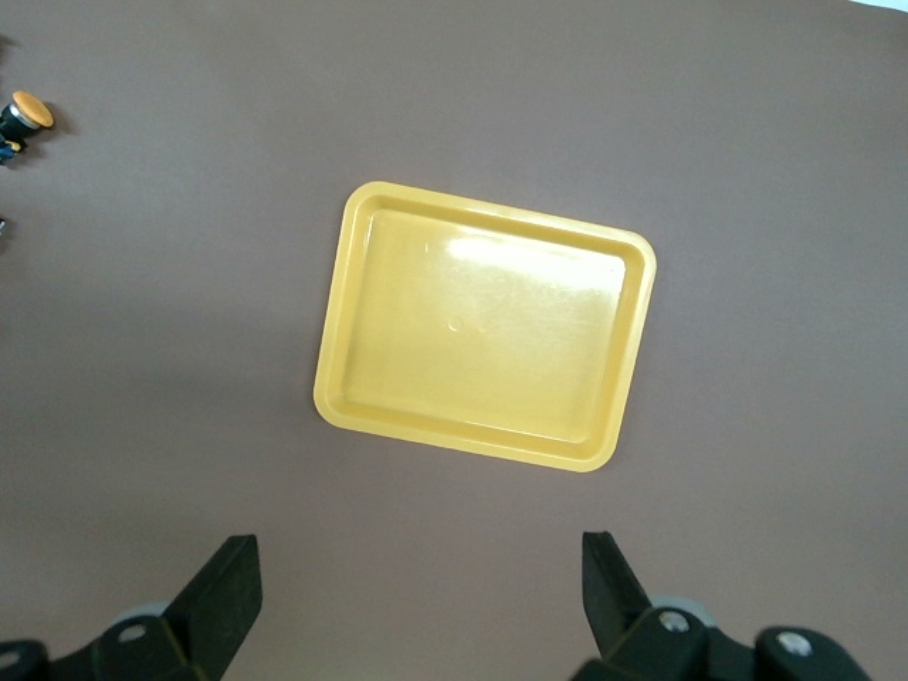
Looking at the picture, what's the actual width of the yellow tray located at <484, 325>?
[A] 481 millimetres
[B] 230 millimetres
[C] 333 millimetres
[C] 333 millimetres
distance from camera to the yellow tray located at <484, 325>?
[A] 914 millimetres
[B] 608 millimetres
[B] 608 millimetres
